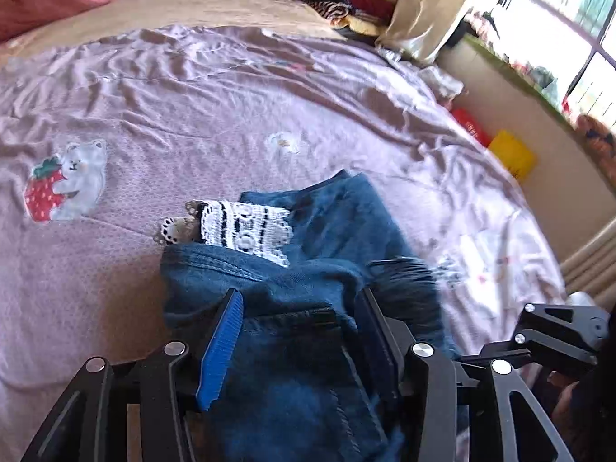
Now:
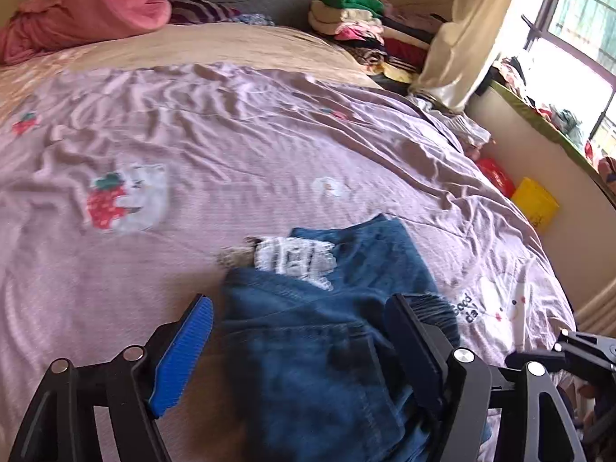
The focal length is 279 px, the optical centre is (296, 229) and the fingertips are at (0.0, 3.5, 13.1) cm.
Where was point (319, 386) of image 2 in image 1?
[282, 388]
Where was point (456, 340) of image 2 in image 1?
[436, 310]
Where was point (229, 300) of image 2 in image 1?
[170, 286]
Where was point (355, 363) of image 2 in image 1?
[322, 360]
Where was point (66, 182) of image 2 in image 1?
[6, 177]
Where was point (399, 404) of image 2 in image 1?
[373, 406]
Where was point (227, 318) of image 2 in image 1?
[168, 310]
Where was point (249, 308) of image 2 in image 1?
[193, 296]
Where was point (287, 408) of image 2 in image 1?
[247, 415]
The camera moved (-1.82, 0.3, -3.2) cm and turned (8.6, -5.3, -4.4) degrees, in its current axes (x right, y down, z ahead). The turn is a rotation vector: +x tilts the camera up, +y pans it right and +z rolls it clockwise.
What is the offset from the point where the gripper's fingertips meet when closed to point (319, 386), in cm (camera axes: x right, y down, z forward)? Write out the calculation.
Match in image 1: (282, 388)
Lens distortion: large, but it mostly cancels out here
Without the rotation = (282, 388) rotated by (-8.6, 5.3, 4.4) degrees = (293, 448)
Shift in y = 448 - 386 = 62 px
Pixels from centre = 448 - 229 = 219 px
Depth = (focal length * move down - pixels from centre * move ahead) / shift = (279 * 0.3 - 219 * (-3.2)) / 62 = (83.7 - (-700.8)) / 62 = 784.5 / 62 = 12.7 cm
Right of the camera: about 1.2 cm
Down from the camera: about 8.1 cm
Offset = (right, down, depth) - fingertips = (1.2, 8.1, 12.7) - (0.0, 3.5, 13.1) = (1.2, 4.6, -0.4) cm
Would the fingertips close on that exact spot? no
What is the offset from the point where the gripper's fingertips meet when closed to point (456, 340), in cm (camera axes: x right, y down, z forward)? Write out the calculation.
Match in image 1: (436, 310)
Lens distortion: too large to triangulate
Depth by eye: about 13.6 cm
Right of the camera: about 9.5 cm
Down from the camera: about 6.6 cm
Offset = (right, down, depth) - fingertips = (9.5, 6.6, 13.6) - (0.0, 3.5, 13.1) = (9.5, 3.1, 0.5) cm
Would the fingertips close on that exact spot? no
